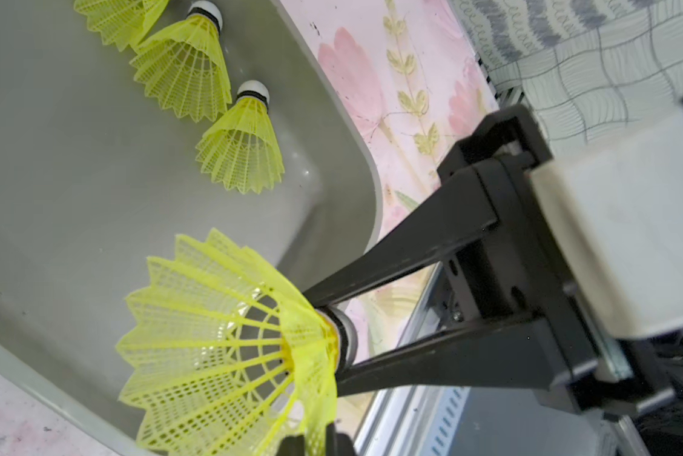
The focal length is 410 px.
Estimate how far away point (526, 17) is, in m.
0.59
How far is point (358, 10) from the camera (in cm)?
43.7
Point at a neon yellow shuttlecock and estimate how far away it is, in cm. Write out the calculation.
Position in the image: (180, 67)
Endpoints: (134, 68), (223, 57)
Span in pixels = √((223 - 134)² + (68 - 57)²) = 90 px
Physical span ≈ 6.2 cm
Distance = focal length · physical span / span in pixels = 410 · 6.2 / 90 = 28.2 cm
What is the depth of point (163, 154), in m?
0.29
